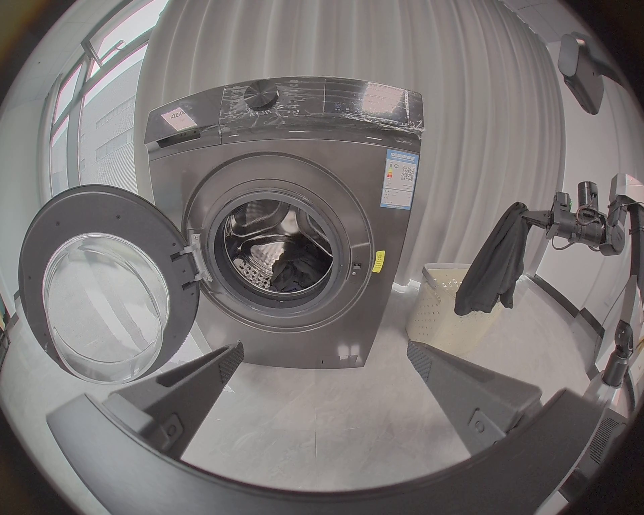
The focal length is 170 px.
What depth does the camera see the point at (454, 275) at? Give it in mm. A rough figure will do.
~677 millimetres
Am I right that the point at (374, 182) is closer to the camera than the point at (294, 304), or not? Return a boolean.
True
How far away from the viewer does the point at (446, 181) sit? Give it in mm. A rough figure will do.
~805 millimetres
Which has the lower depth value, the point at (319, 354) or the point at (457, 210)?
The point at (319, 354)
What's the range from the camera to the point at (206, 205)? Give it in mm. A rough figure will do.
~324 millimetres
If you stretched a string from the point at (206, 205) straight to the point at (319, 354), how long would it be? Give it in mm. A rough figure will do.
~542 millimetres
